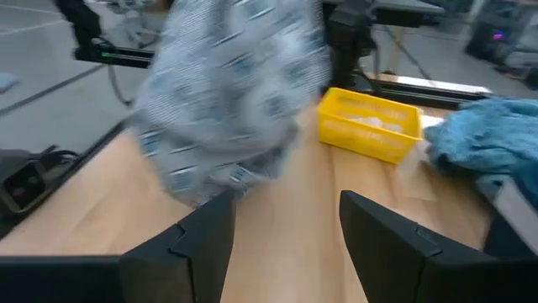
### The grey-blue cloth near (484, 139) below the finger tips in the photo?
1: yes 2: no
2: no

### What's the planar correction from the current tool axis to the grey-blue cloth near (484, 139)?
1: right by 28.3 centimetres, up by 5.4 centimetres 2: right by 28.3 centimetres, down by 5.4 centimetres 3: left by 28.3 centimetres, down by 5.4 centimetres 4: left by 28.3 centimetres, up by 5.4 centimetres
2: right by 28.3 centimetres, down by 5.4 centimetres

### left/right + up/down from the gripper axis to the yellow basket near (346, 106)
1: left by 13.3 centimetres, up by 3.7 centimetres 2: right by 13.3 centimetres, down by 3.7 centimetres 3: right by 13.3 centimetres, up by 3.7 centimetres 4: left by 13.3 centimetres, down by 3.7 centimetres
2: right by 13.3 centimetres, down by 3.7 centimetres

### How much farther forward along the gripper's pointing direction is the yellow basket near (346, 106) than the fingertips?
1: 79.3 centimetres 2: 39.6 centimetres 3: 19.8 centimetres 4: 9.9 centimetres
2: 39.6 centimetres

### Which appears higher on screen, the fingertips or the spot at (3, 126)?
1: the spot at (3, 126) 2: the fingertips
1: the spot at (3, 126)

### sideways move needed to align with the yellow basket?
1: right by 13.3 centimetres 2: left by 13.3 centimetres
1: right by 13.3 centimetres

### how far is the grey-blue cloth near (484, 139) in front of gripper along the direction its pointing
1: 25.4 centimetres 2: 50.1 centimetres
1: 25.4 centimetres

